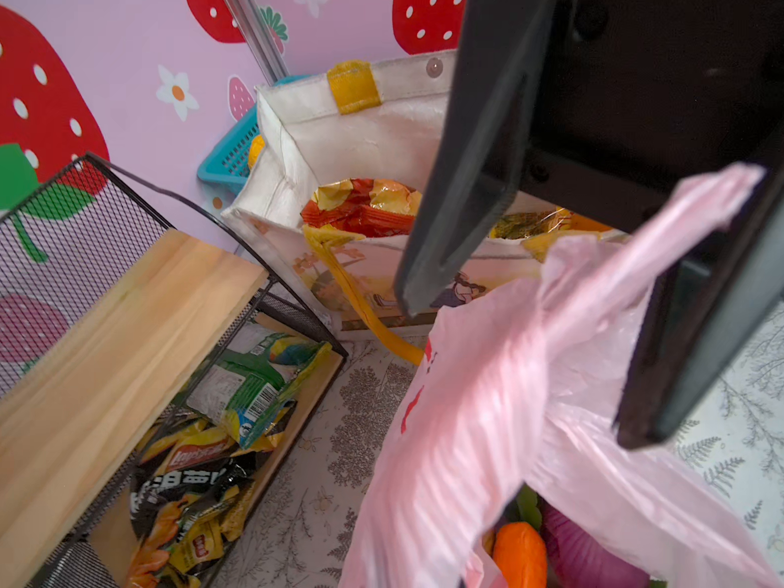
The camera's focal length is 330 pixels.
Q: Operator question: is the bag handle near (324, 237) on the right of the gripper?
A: No
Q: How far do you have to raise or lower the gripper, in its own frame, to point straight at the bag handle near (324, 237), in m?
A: Up 0.026 m
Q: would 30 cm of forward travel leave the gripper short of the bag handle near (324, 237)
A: No
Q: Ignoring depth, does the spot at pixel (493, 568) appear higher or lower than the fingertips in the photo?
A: Lower
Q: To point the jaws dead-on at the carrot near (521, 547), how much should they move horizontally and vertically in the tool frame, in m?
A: Right 0.080 m, down 0.174 m
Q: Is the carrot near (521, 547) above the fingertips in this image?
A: No
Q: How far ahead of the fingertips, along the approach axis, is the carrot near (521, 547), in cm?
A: 8.3 cm
